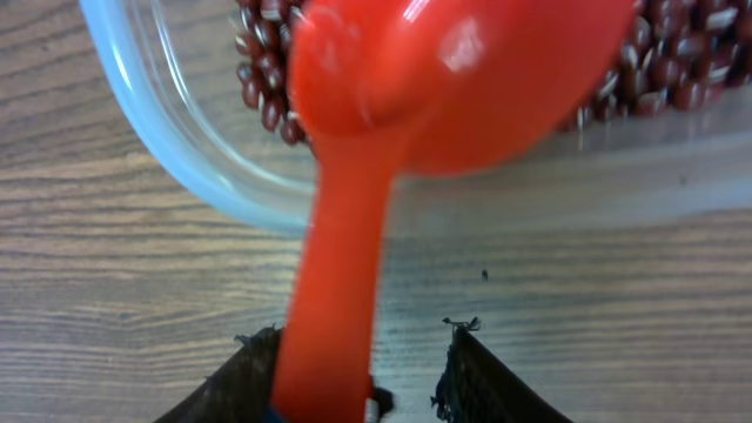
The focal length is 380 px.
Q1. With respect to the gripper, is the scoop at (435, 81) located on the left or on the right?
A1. right

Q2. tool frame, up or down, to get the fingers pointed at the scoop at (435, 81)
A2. up

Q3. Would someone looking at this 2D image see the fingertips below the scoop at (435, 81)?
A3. yes

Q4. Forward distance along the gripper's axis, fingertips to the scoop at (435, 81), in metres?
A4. 0.027

